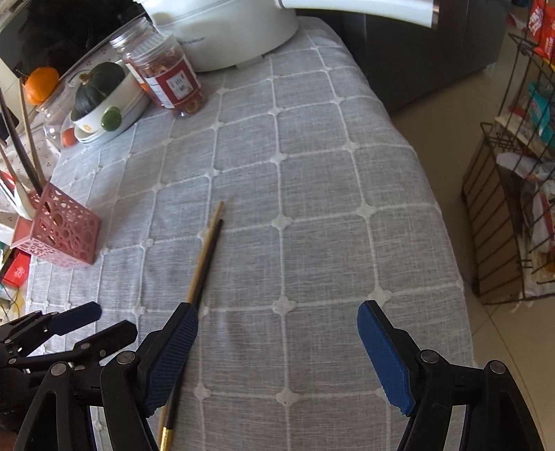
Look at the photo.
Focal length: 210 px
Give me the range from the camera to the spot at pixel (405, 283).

0.170 meters

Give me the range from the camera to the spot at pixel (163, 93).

0.260 meters

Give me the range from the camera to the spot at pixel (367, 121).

0.235 meters

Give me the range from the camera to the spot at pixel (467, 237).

0.444 meters

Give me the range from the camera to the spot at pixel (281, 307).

0.186 meters

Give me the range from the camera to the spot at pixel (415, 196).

0.195 meters

